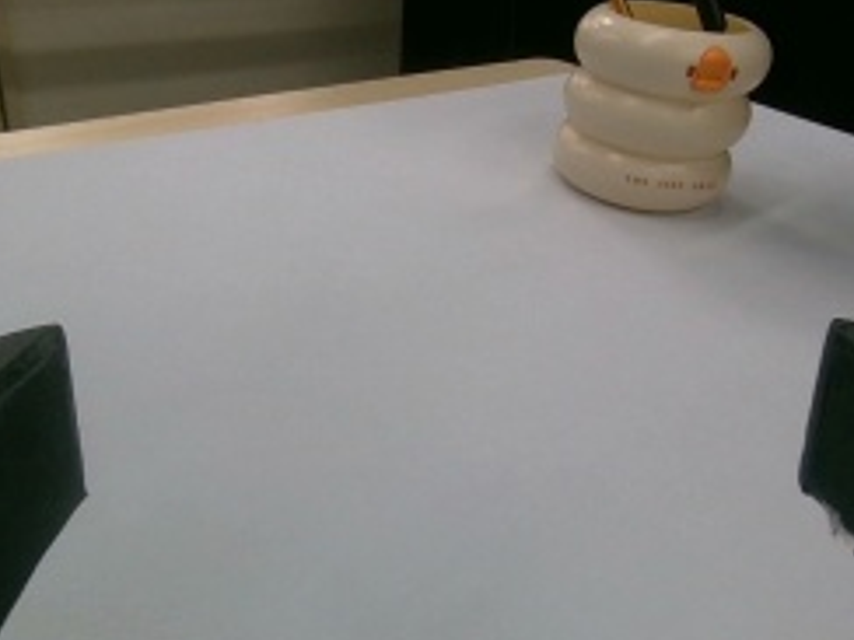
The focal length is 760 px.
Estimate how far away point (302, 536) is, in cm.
21.8
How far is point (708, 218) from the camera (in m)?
0.428
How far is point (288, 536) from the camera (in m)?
0.218
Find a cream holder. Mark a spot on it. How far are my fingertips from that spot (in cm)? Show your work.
Where the fingertips would meet: at (428, 352), depth ≈ 11.4 cm
Cream holder: at (666, 82), depth ≈ 38.4 cm
Ahead = object depth − fingertip depth = 38.4 − 11.4 = 27.0 cm
Right of the fingertips ≈ 14.4 cm
Down from the fingertips ≈ -11.9 cm
Straight-line distance = √(ahead² + right² + down²) = √(27.0² + 14.4² + (-11.9)²) = 32.8 cm
